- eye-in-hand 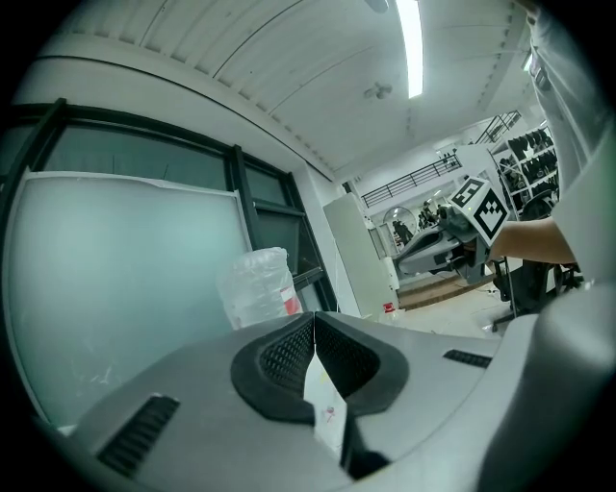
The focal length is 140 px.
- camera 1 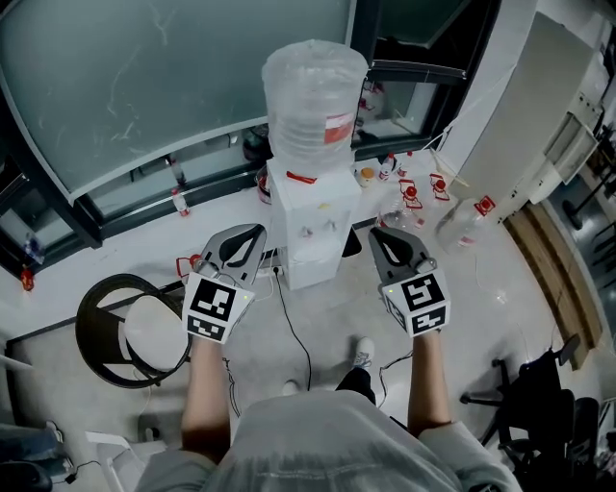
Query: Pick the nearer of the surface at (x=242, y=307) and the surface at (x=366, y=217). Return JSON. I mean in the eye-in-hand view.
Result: {"value": "surface at (x=242, y=307)"}
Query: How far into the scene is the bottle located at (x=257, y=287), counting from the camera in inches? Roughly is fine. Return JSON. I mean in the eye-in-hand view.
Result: {"value_in": 17}
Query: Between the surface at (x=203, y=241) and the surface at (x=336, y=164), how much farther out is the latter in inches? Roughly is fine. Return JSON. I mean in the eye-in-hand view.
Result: {"value_in": 76}
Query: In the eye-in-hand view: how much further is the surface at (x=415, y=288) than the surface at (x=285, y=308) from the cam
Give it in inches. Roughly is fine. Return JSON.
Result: {"value_in": 66}
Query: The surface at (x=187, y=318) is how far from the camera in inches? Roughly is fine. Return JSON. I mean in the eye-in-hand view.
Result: {"value_in": 24}
